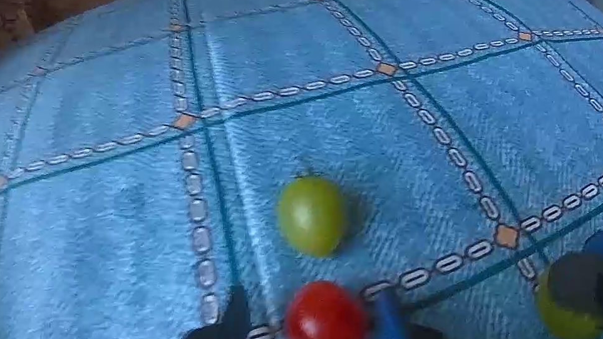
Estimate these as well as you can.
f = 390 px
Is the green tomato at x=312, y=204's width under 1 cm?
A: Yes
B: No
-> B
The green tomato at x=312, y=204 or the blue cloth: which one is farther away from the camera?
A: the blue cloth
B: the green tomato
-> A
Give the 3D distance separating the red tomato at x=326, y=323 and the blue cloth at x=76, y=201.
A: 14.3 cm
B: 6.6 cm
-> A
How far off is the red tomato at x=326, y=323 from whoever took this picture?
A: 11.2 cm
B: 45.2 cm
C: 22.5 cm
-> A
